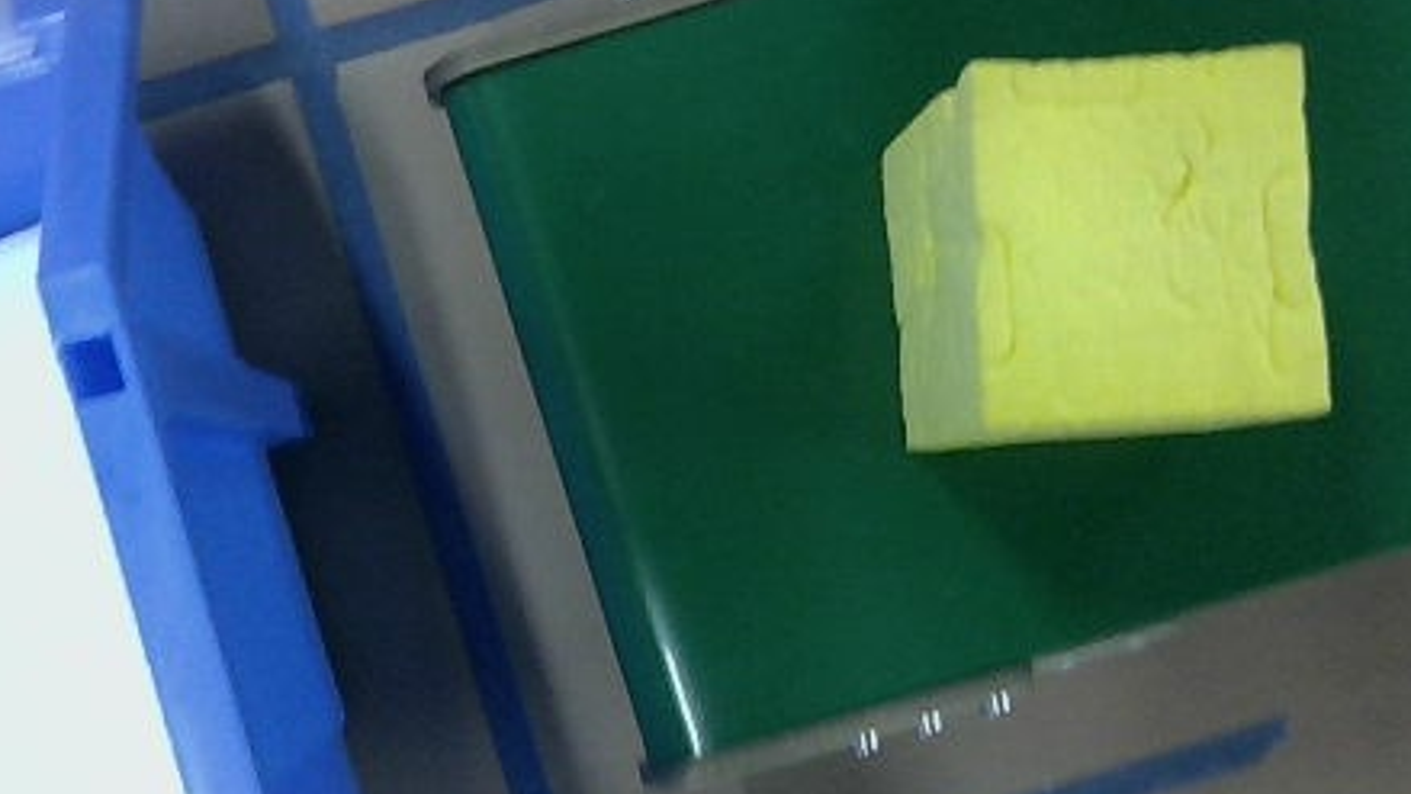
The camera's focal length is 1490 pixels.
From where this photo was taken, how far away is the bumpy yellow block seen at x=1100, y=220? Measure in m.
Somewhere near 0.244 m.
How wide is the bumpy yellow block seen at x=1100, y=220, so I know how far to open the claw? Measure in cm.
I'd estimate 7.4 cm.
